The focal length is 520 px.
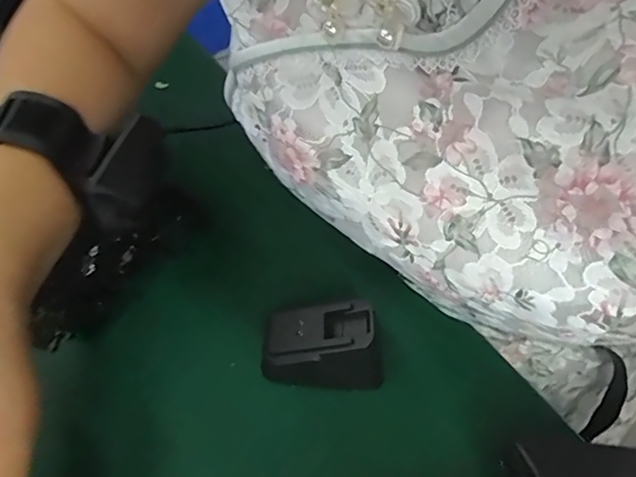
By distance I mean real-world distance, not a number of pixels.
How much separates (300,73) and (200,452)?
211mm

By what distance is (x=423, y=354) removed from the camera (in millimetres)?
314

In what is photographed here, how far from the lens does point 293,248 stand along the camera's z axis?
33.9 cm

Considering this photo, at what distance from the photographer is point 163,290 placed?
324mm

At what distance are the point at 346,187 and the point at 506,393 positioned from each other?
0.16 m

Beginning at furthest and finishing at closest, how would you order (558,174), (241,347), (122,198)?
(241,347), (122,198), (558,174)

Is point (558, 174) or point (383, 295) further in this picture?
point (383, 295)

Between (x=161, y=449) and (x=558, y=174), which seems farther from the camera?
(x=161, y=449)

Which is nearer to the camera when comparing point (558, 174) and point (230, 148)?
point (558, 174)

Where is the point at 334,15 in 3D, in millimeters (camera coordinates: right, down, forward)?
(6, -87, 202)

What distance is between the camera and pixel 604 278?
174mm

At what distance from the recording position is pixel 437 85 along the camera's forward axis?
191 mm

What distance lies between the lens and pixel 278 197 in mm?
345

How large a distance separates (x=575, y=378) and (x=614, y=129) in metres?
0.21

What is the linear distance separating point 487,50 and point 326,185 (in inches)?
3.33

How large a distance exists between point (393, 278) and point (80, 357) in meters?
0.19

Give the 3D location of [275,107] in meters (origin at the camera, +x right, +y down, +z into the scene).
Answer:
(-0.018, -0.056, 0.218)

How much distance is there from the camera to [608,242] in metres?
0.17

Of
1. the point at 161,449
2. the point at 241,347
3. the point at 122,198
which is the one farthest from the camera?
the point at 241,347

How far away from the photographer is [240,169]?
34.3cm

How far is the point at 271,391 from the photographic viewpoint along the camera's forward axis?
0.31 meters

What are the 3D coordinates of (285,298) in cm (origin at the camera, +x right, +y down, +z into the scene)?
(-2.1, 3.9, 33.1)

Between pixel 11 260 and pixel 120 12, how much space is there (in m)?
0.16
